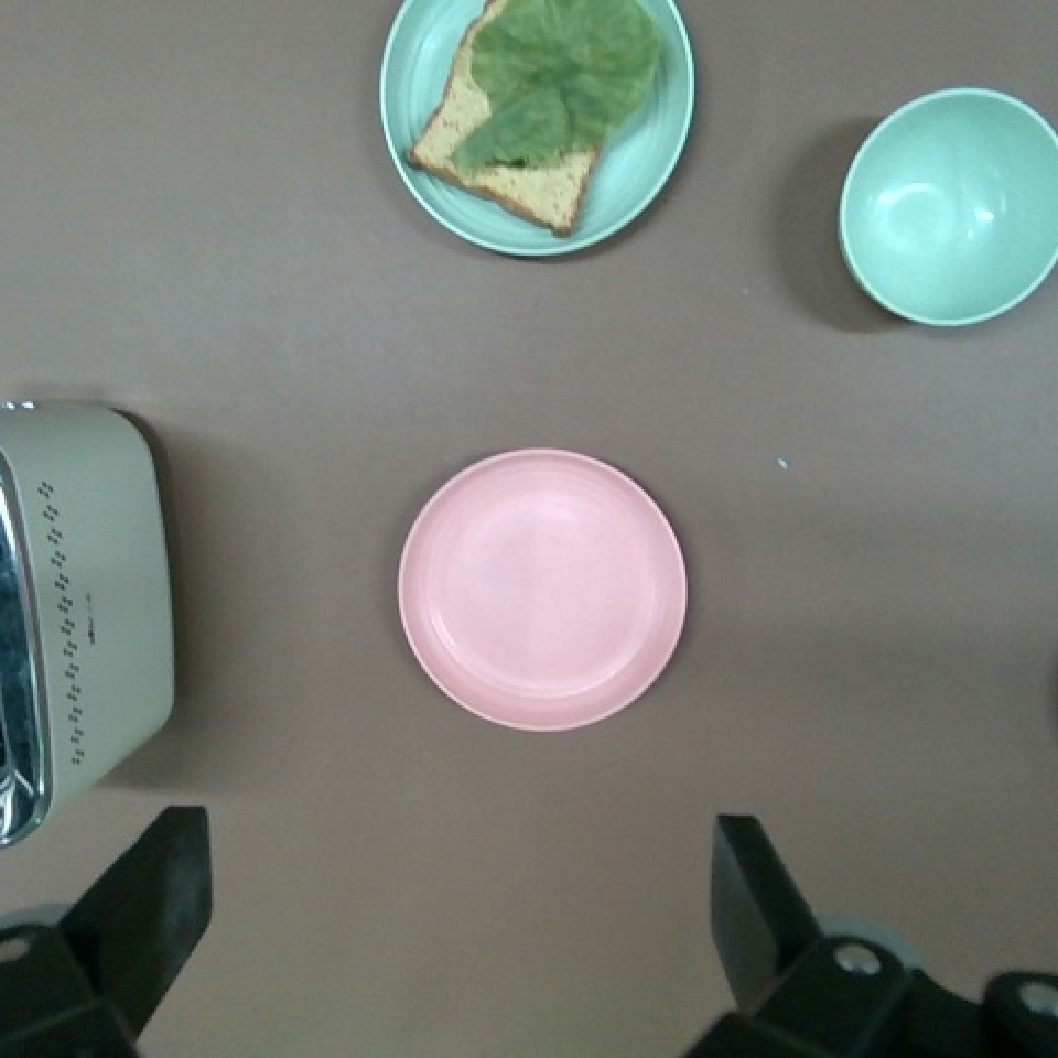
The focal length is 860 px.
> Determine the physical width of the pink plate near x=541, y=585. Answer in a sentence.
The pink plate near x=541, y=585 measures 20.1 centimeters across.
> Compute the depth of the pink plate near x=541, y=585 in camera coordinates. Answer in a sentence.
In camera coordinates, the pink plate near x=541, y=585 has a depth of 61.4 centimeters.
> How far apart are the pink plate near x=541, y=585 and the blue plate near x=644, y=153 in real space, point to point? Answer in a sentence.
The distance from the pink plate near x=541, y=585 to the blue plate near x=644, y=153 is 29.9 centimeters.
